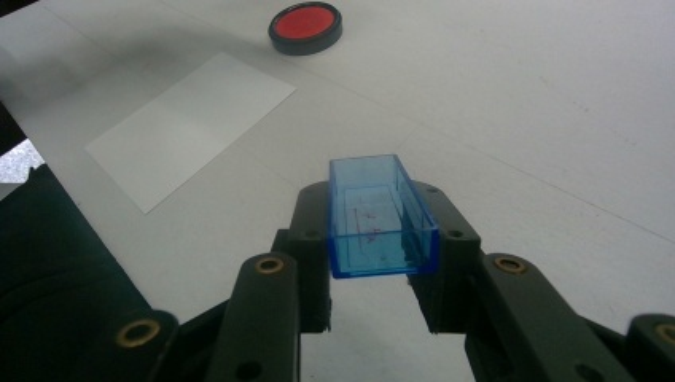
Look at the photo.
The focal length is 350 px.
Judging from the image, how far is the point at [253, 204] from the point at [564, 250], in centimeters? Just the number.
17.7
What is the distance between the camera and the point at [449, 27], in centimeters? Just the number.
29.9
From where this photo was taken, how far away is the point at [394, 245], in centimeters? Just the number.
7.8
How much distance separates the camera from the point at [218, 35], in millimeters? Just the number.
349
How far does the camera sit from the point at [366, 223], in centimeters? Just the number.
8.5
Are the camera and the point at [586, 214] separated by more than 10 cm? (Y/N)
Y.
